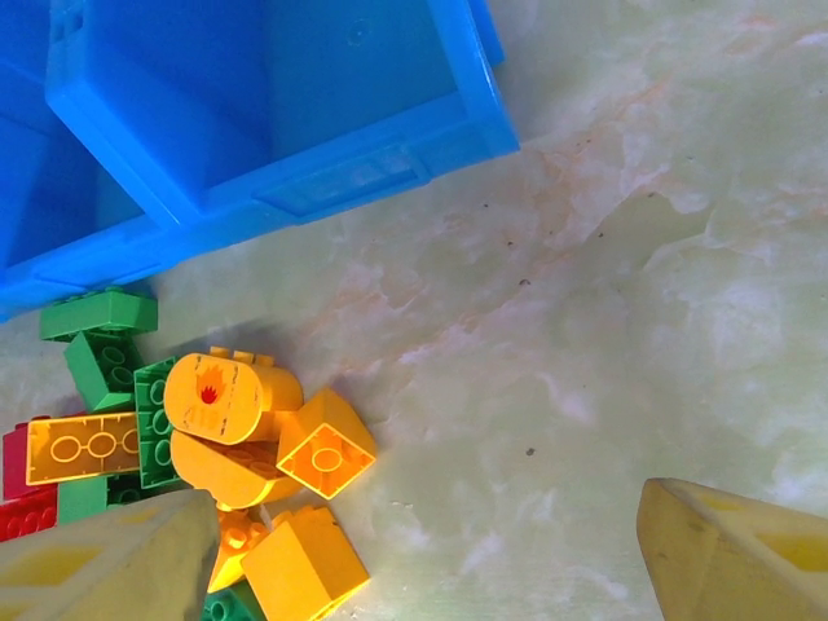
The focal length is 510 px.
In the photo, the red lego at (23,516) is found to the left of the gripper.
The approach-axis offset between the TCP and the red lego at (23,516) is 147 mm.
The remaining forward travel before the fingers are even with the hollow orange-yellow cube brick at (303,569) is 73 mm.
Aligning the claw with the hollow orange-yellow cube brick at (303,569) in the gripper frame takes 49 mm to the left and 110 mm down.
